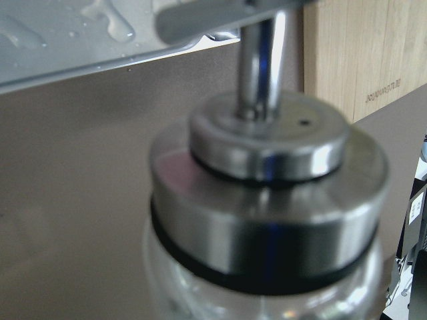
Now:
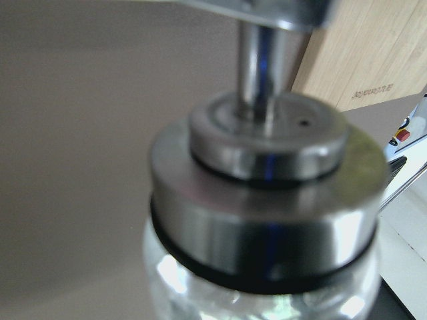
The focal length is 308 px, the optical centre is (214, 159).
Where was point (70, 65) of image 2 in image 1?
[103, 139]
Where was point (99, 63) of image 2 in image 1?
[127, 131]
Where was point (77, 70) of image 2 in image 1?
[110, 142]
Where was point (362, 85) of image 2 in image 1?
[371, 87]
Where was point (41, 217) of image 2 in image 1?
[106, 301]
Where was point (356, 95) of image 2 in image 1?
[369, 98]
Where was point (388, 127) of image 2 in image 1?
[416, 123]
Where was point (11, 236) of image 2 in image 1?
out of view
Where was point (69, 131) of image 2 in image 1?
[114, 202]
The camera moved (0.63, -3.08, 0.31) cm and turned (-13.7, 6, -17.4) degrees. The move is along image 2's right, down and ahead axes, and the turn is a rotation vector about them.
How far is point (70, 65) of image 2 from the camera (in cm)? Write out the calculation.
In image 1: (103, 139)
Lens distortion: small
Corrected for the turn = (103, 139) rotated by (13.7, -6, 17.4) degrees = (82, 19)
Disparity in y = 19 - 65 = -46 px
Pixels from centre = 19 - 159 = -140 px
Depth = (focal length * move down - pixels from centre * move ahead) / disparity = (308 * (-3.08) - (-140) * 0.31) / (-46) = (-948.64 - (-43.4)) / (-46) = -905.24 / (-46) = 19.7 cm
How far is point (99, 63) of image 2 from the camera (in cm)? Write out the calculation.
In image 1: (127, 131)
Lens distortion: small
Corrected for the turn = (127, 131) rotated by (13.7, -6, 17.4) degrees = (110, 19)
Disparity in y = 19 - 63 = -44 px
Pixels from centre = 19 - 159 = -140 px
Depth = (focal length * move down - pixels from centre * move ahead) / disparity = (308 * (-3.08) - (-140) * 0.31) / (-44) = (-948.64 - (-43.4)) / (-44) = -905.24 / (-44) = 20.6 cm
